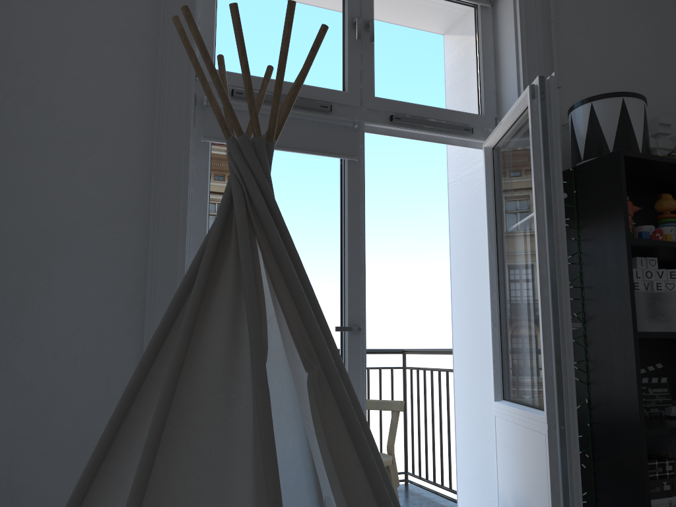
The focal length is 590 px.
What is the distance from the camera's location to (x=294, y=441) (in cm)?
131

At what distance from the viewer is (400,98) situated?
2.30 m

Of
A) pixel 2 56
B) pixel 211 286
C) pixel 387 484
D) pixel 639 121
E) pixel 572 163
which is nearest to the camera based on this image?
pixel 211 286

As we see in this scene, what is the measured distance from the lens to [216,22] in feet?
6.77

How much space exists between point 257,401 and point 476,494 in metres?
1.83

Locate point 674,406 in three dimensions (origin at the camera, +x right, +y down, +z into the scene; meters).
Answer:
(1.19, 0.53, 2.07)

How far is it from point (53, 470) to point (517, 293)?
1.53 metres

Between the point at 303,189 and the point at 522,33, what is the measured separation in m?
1.12

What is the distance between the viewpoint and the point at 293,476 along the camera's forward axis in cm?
132

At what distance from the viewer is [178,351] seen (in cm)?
99

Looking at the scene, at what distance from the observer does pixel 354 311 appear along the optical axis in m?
2.08

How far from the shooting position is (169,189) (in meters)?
1.75

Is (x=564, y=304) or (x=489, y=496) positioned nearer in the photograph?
(x=564, y=304)

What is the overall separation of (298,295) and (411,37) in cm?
164

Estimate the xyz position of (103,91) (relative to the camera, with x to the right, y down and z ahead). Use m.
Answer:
(-0.70, -0.50, 1.75)

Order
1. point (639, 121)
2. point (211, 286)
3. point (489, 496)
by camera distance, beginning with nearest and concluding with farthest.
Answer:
1. point (211, 286)
2. point (639, 121)
3. point (489, 496)

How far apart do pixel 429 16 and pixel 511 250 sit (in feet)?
3.42

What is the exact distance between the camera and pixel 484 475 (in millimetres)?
2394

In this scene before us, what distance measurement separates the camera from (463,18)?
8.11ft

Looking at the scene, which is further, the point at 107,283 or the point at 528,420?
the point at 528,420

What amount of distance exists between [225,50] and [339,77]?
43cm

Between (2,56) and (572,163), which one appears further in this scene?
(572,163)

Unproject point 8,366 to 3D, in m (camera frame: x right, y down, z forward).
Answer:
(-0.88, 0.29, 1.56)
